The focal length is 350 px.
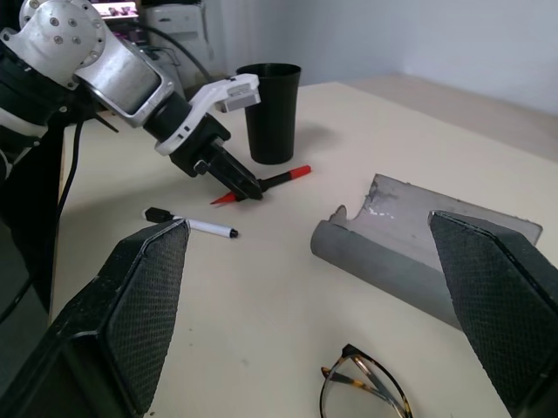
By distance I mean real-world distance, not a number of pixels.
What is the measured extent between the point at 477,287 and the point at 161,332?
0.071 metres

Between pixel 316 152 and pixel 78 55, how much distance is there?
0.305m

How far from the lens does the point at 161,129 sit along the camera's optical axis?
310mm

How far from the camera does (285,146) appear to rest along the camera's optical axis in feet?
1.460

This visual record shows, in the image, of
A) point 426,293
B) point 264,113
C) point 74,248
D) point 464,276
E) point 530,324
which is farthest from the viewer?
point 264,113

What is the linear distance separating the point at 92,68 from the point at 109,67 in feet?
0.040

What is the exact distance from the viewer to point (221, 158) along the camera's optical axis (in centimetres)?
33.6

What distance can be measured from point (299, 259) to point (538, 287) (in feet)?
0.803

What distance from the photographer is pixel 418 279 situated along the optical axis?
0.816ft

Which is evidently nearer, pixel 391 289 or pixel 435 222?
pixel 435 222

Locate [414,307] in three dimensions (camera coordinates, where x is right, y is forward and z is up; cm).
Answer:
(10.2, 25.6, -7.2)

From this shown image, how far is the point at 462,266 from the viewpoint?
0.272ft

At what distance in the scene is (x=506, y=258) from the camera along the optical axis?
0.069 m

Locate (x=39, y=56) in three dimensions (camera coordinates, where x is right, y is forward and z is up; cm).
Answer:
(-17.4, 24.9, 11.4)

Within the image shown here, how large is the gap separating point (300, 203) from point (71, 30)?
0.823 ft

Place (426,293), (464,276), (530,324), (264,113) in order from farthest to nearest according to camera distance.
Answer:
1. (264,113)
2. (426,293)
3. (464,276)
4. (530,324)

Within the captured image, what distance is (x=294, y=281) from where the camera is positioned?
0.281 m

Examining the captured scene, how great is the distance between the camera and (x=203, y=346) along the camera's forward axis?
233 mm

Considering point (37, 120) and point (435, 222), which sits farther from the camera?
point (37, 120)

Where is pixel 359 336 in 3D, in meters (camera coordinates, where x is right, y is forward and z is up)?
(0.057, 0.235, -0.086)

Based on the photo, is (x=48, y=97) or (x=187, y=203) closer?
(x=48, y=97)

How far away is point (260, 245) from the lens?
1.050 ft
